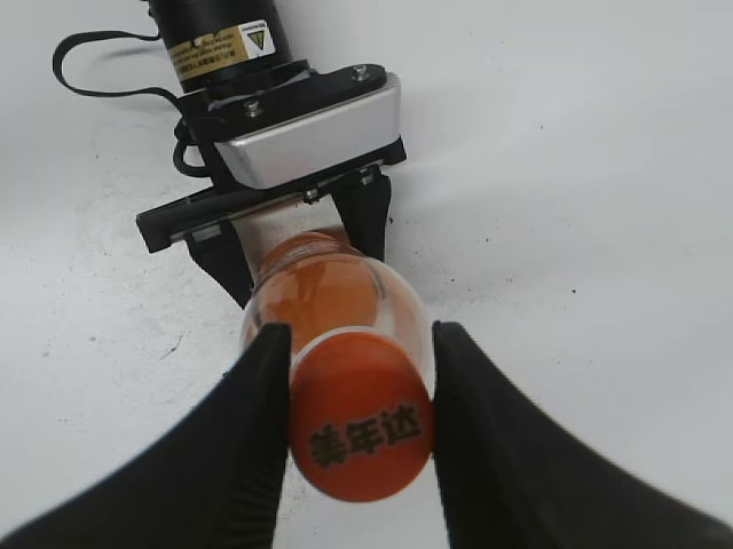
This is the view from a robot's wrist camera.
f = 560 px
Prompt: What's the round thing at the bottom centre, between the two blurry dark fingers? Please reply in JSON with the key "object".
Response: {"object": "orange bottle cap"}

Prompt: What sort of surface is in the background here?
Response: A plain whitish surface with small dark marks

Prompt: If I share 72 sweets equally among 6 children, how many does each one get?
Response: 12 sweets

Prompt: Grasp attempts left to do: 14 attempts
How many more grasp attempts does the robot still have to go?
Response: There are 14 grasp attempts left.

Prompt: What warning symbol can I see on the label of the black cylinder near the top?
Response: A yellow triangle

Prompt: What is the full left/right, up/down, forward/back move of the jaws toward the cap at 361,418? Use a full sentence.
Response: The move that takes the tool tip to the cap at 361,418, in its own frame, is 0.1cm left, 0.1cm down and 1.4cm back.

